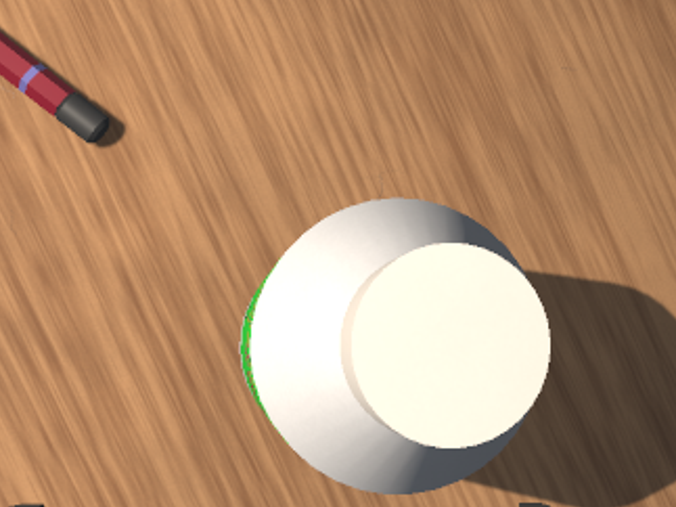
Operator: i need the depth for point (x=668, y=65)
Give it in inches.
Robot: Approx. 11 in
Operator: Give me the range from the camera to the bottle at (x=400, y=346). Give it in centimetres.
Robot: Approx. 14 cm
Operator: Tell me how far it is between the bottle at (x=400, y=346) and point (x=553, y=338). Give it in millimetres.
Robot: Approx. 144 mm
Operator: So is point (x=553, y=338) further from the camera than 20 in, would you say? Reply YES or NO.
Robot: NO
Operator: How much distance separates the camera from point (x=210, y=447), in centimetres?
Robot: Approx. 26 cm
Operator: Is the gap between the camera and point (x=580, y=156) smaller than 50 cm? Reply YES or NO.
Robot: YES
